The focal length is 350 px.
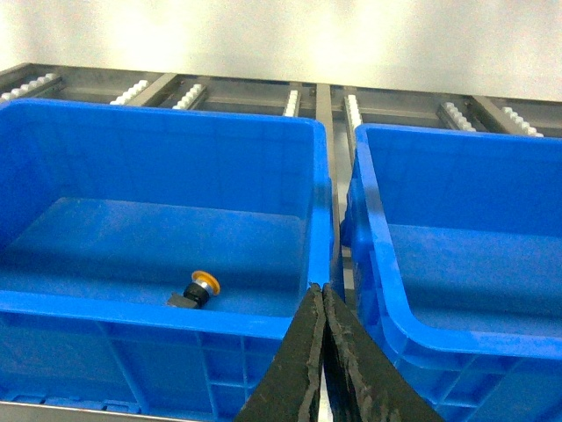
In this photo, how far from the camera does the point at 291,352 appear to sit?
7.3 cm

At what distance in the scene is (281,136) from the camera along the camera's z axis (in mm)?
475

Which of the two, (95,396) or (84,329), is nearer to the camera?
(84,329)

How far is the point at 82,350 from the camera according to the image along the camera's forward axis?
25.7 centimetres

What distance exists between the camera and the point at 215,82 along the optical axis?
1076 mm

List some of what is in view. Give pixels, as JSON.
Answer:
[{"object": "box", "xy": [132, 305]}]

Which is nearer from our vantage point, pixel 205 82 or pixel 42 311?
pixel 42 311

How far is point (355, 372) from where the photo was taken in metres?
0.068

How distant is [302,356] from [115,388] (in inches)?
11.65

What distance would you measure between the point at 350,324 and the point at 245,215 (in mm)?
479

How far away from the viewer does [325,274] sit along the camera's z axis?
0.252m

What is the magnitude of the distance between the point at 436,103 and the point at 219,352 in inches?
41.72

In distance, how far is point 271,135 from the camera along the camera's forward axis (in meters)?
0.475

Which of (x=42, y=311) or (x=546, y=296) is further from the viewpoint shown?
(x=546, y=296)

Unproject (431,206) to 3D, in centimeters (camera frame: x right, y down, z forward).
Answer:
(21.9, -1.7, 52.9)

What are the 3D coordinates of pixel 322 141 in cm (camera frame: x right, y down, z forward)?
(4.4, -9.1, 42.2)

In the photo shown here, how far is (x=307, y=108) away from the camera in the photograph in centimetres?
101.5

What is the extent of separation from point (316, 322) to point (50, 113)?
1.784ft
